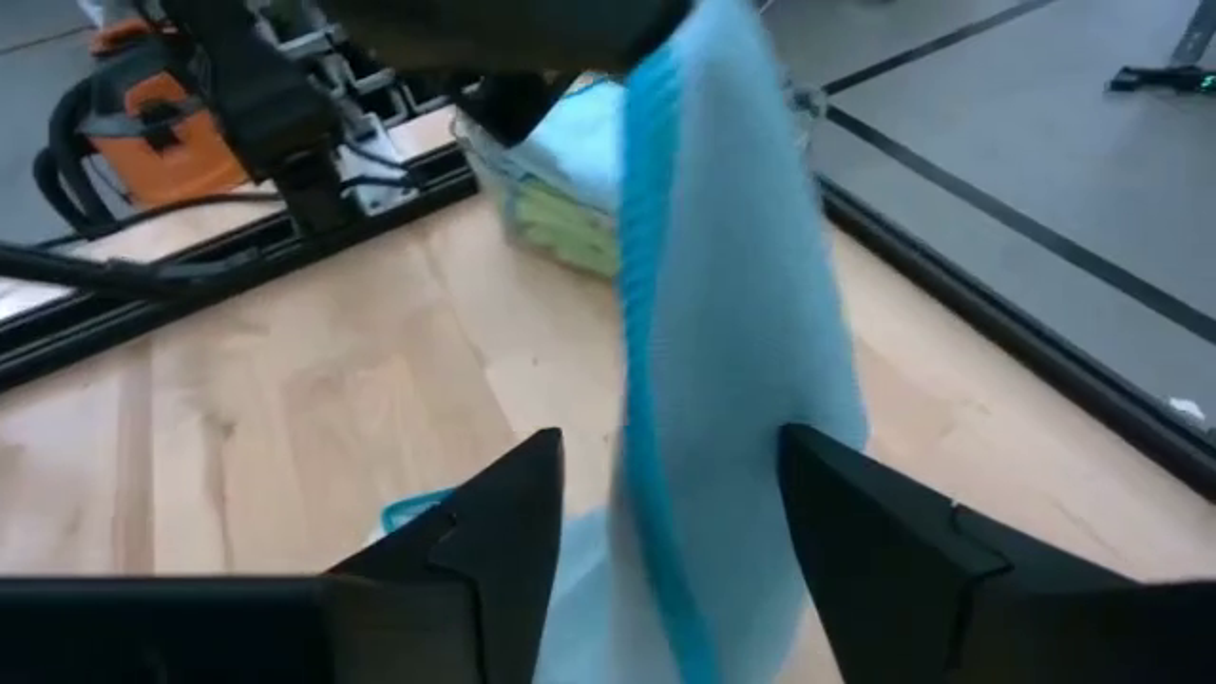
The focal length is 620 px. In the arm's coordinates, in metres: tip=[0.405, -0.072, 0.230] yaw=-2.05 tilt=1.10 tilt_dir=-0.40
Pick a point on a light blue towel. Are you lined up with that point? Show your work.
Light blue towel: at (677, 607)
Where the gripper would land if lowered vertically: (671, 452)
Error right in the picture ≈ -0.001 m
Error up in the picture ≈ -0.019 m
Picture right, in the arm's axes = (cos(yaw), sin(yaw)) = (cos(-2.05), sin(-2.05)) = (-0.461, -0.887)
Picture up, in the arm's axes = (-sin(yaw), cos(yaw)) = (0.887, -0.461)
Move = error right × picture right + error up × picture up = -0.001 × (-0.461, -0.887) + (-0.019) × (0.887, -0.461) = (-0.016, 0.010) m
New position = tip + move = (0.405, -0.072) + (-0.016, 0.010) = (0.389, -0.062) m
Distance to move = √((-0.016)² + 0.010²) = 0.019 m
Lined up (within 0.02 m)? 0.019 < 0.02, so yes
